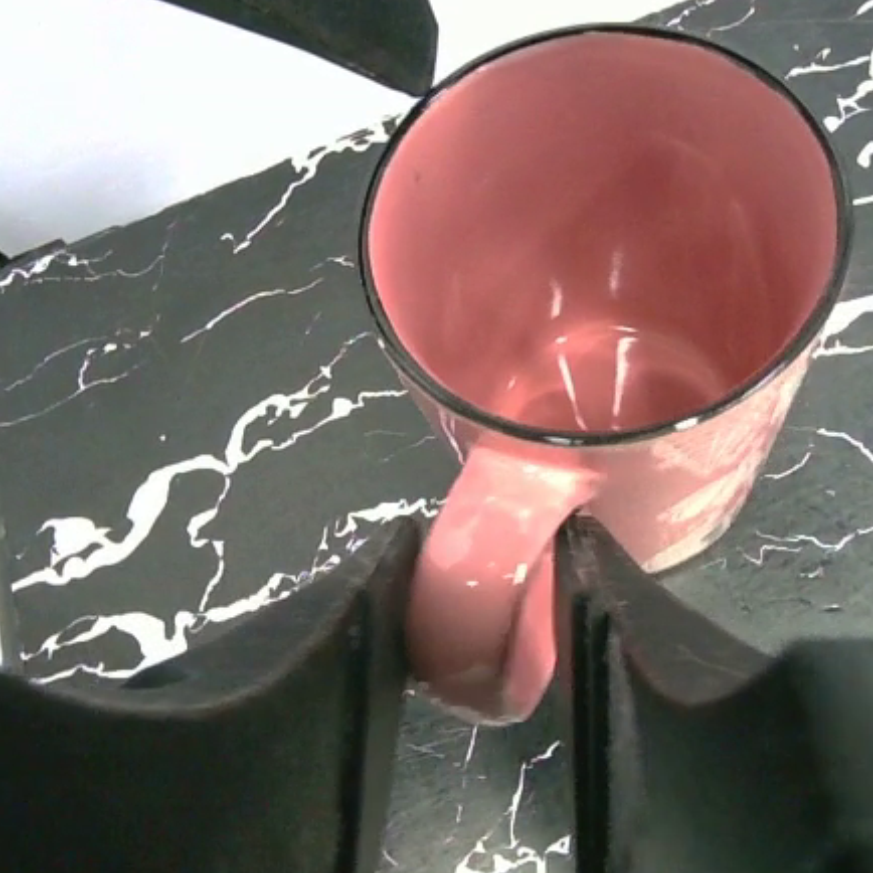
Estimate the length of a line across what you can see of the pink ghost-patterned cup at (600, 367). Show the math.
Real span ≈ 6.6 cm
Opposite edges: (410, 390), (815, 341)
Span in the image = √((815 - 410)² + (390 - 341)²) = 408 px
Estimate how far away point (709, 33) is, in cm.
30.0
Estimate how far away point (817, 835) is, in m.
0.04
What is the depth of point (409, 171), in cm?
14.1
